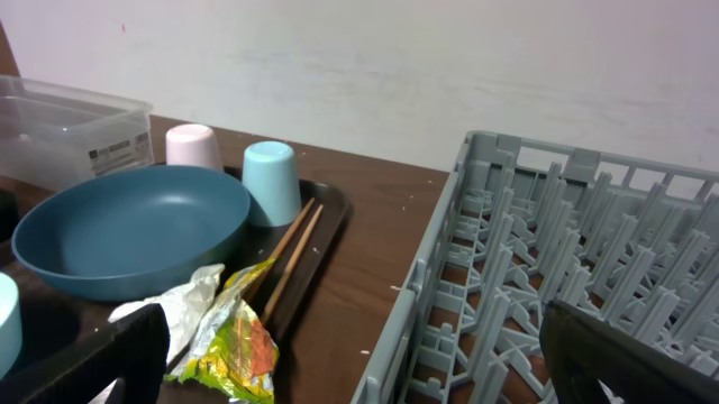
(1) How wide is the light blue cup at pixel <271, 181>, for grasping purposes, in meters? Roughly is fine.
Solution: Around 0.06 meters across.
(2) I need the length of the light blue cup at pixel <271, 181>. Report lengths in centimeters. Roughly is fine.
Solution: Around 10 centimeters, longest side.
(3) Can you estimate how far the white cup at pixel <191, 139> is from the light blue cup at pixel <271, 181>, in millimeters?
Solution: 121 millimeters
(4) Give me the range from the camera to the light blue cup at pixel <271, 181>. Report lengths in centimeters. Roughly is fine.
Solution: Approximately 41 centimeters.
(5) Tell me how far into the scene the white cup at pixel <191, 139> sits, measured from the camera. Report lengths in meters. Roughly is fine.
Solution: I'd say 0.44 meters.
